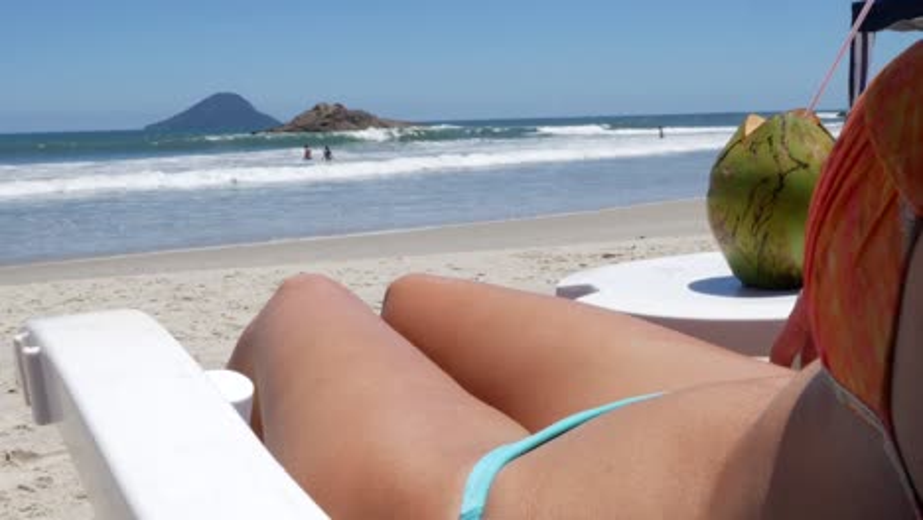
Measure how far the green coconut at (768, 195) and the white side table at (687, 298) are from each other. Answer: 0.16 m
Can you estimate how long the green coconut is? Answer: 0.22 m
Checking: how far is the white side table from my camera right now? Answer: 1.96 m
